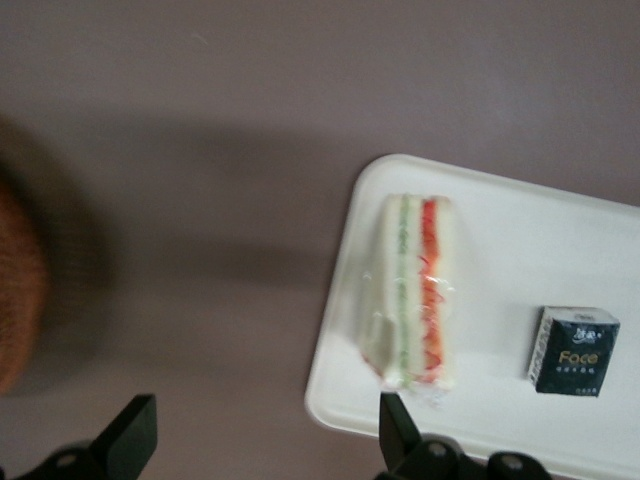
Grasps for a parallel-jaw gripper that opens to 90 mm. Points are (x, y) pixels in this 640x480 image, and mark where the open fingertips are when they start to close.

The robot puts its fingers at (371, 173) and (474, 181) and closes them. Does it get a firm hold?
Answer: No

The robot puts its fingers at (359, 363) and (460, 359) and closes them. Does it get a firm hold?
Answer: Yes

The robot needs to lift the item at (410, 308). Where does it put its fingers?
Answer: [[352, 334], [474, 332]]

